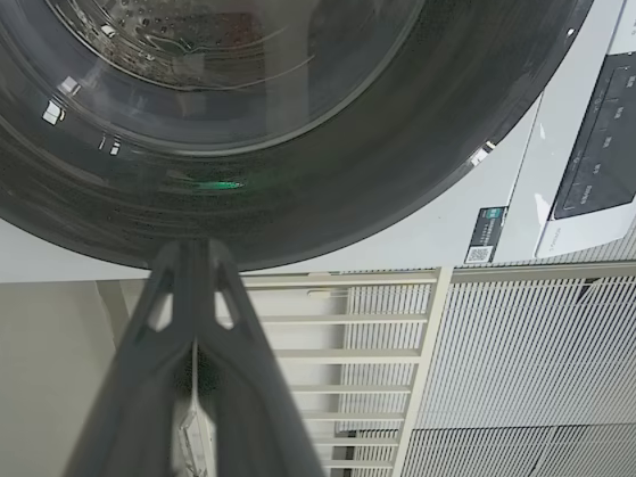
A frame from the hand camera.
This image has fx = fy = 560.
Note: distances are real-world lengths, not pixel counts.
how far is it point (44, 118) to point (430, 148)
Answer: about 27.3 cm
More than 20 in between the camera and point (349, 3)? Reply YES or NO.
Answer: NO
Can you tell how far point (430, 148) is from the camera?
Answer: about 40.5 cm
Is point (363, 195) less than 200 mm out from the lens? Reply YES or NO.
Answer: NO
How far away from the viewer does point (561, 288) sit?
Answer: about 171.2 cm
